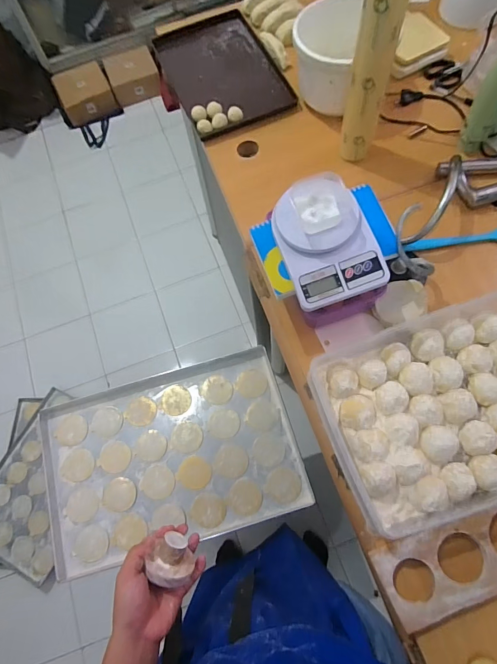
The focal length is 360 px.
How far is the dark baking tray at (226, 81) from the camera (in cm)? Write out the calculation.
Edge pixels: (172, 95), (271, 56)
Actual span ≈ 25.3 cm
Span in the image = √((271 - 172)² + (95 - 56)²) = 106 px
Distance = focal length × actual span / span in the image = 360 × 25.3 / 106 = 85.9 cm
